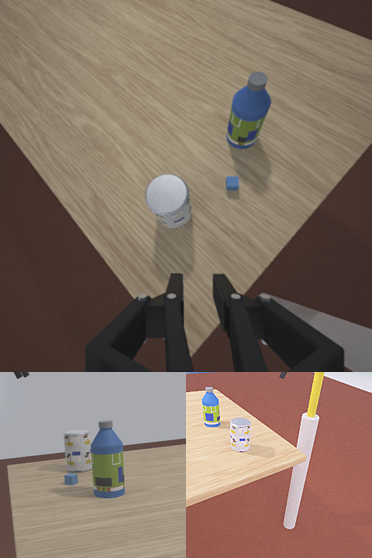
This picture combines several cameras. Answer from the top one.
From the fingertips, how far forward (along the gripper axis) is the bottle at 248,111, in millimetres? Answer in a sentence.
Along where the gripper points, the separation between its tips and the bottle at 248,111 is 232 millimetres.
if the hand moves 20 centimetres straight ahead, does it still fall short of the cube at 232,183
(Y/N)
Y
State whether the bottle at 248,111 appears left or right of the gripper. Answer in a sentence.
In this image, the bottle at 248,111 sits on the gripper's right.
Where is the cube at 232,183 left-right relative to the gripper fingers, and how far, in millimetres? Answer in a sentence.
In the left-right direction, the cube at 232,183 is displaced from the claw by 93 millimetres right.
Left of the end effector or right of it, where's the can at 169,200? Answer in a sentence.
The can at 169,200 lies to the gripper's left.
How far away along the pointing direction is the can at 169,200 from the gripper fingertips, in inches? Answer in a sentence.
Ignoring sideways offset, the can at 169,200 is ahead of the fingertips along the tool axis by 8 inches.
